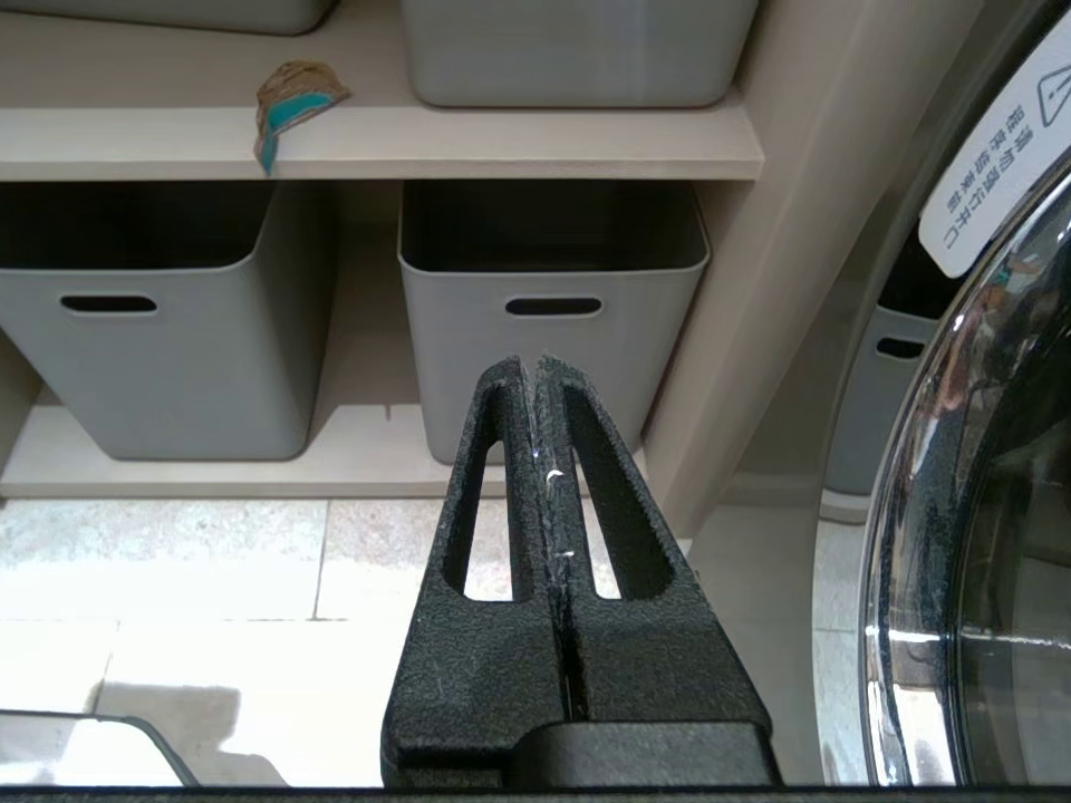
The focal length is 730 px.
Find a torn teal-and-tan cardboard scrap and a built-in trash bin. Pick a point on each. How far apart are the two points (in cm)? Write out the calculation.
Torn teal-and-tan cardboard scrap: pixel (302, 87), depth ≈ 50.1 cm
Built-in trash bin: pixel (565, 282), depth ≈ 58.5 cm
Difference in the image plane ≈ 22.7 cm
Depth difference = 58.5 - 50.1 = 8.4 cm
Straight-line distance = √(difference in the image plane² + depth difference²) = √(22.7² + 8.4²) = 24.2 cm
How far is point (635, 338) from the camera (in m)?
0.645
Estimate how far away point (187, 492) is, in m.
0.827
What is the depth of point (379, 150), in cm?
49.9
